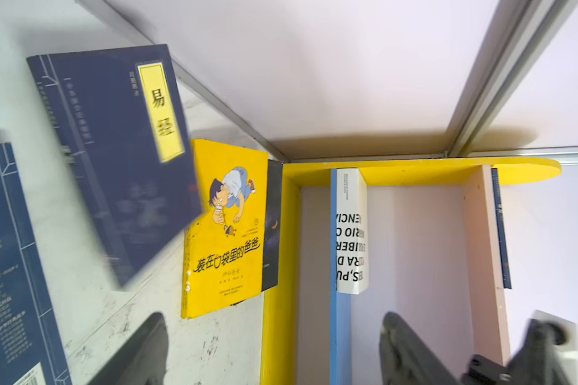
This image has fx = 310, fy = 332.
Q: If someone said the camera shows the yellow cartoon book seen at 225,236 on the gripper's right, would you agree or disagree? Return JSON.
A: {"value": "disagree"}
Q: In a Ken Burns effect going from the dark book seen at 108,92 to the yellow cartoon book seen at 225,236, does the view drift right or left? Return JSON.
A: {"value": "right"}
